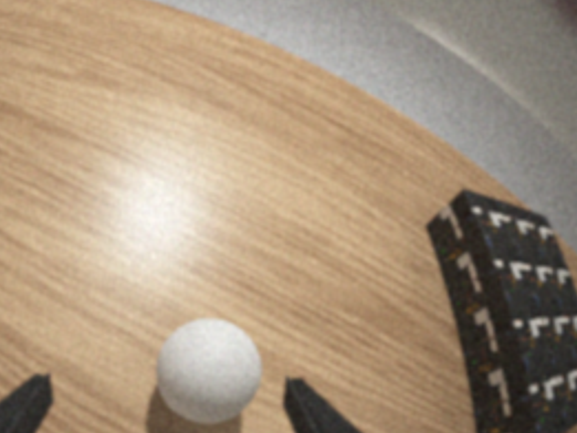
**Question:** I'm checking: the spot at x=321, y=266 further than 40cm from the camera?
A) Yes B) No
**Answer:** B)

**Question:** Is the ball @ x=208, y=370 at less than 30cm from the camera?
A) Yes B) No
**Answer:** A)

**Question:** Is the box @ x=516, y=323 at less than 20cm from the camera?
A) No B) Yes
**Answer:** A)

**Question:** Tell me the depth offset from the spot at x=350, y=290 to the spot at x=259, y=20.
A) 387cm B) 212cm
**Answer:** B)

**Question:** Estimate the distance from the camera to the spot at x=454, y=334.
A) 32cm B) 46cm
**Answer:** A)

**Question:** What's the depth of the spot at x=5, y=305 in this frame?
A) 36cm B) 9cm C) 18cm D) 4cm
**Answer:** C)

**Question:** The spot at x=341, y=188 nearer to the lens than the spot at x=173, y=341?
A) No B) Yes
**Answer:** A)

**Question:** How far apart are the ball @ x=208, y=370 and the spot at x=341, y=188 in real space, point to point?
A) 45cm B) 24cm
**Answer:** B)

